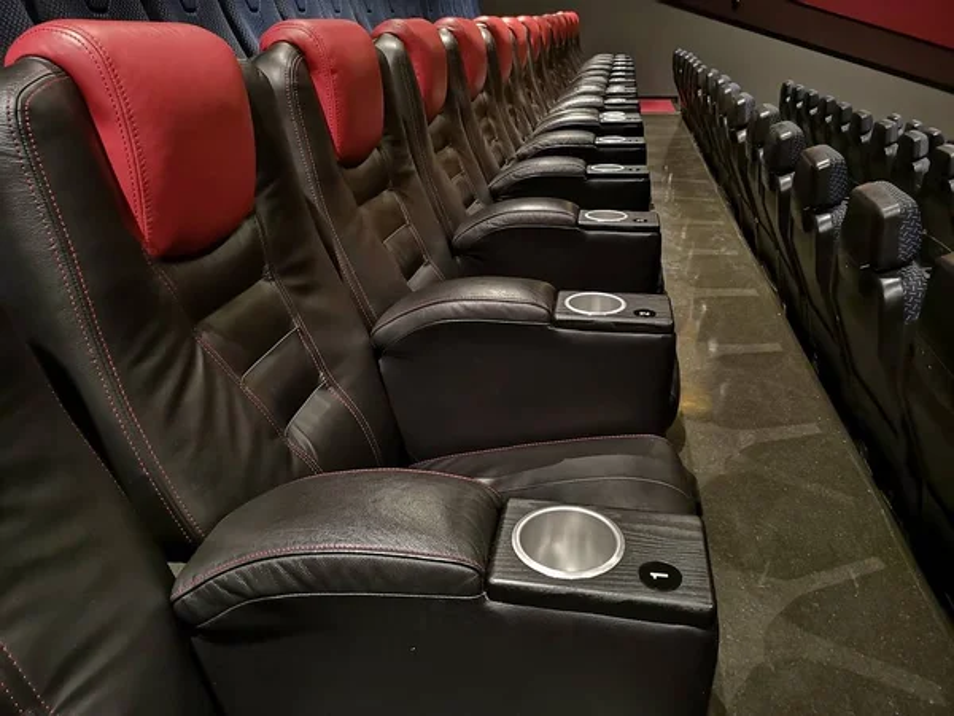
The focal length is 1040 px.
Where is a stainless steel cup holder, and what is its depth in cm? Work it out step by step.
Position in the image: (568, 543)
Edge pixels: (514, 537), (625, 548)
Size in pixels = √((625 − 514)² + (548 − 537)²) = 112 px
Actual size ≈ 11.3 cm
Depth = focal length × actual size / size in pixels = 1040 × 11.3 / 112 = 104.9 cm
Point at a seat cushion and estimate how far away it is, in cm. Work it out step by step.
Position in the image: (584, 473)
Edge pixels: (412, 466), (692, 479)
Size in pixels = √((692 − 412)² + (479 − 466)²) = 280 px
Actual size ≈ 39.1 cm
Depth = focal length × actual size / size in pixels = 1040 × 39.1 / 280 = 145.2 cm
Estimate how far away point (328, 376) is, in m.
1.429
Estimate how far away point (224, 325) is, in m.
1.259
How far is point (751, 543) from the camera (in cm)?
176.9
